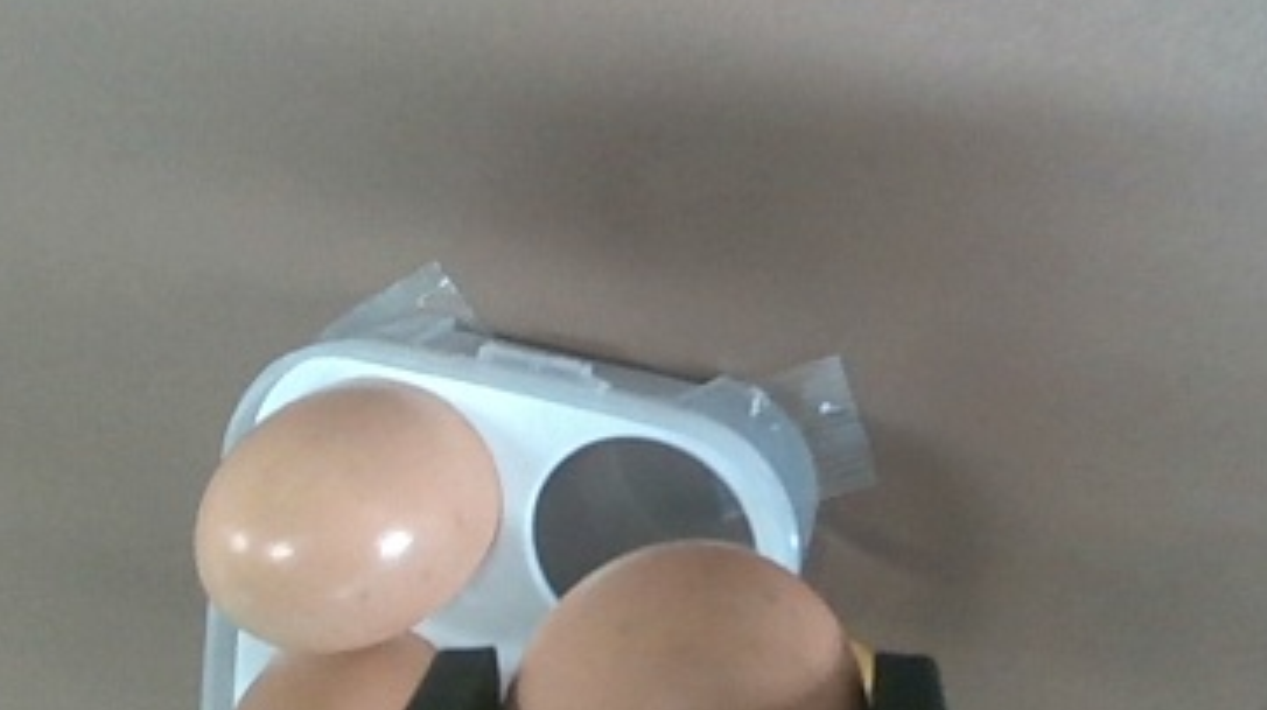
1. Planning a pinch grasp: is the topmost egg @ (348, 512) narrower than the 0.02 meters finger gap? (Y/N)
N
